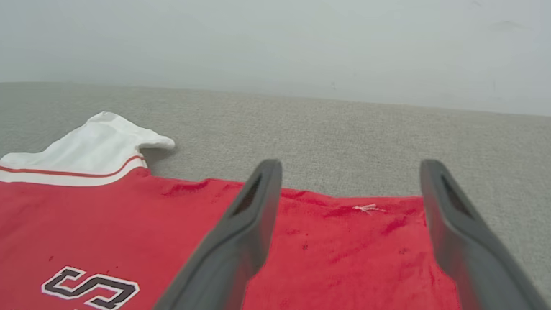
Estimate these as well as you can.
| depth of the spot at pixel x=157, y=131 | 16.9 inches |
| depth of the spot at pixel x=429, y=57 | 21.0 inches |
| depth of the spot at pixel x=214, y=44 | 25.7 inches |
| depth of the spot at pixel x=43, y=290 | 10.9 inches |
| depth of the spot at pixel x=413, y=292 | 8.9 inches |
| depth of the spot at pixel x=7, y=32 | 31.6 inches |
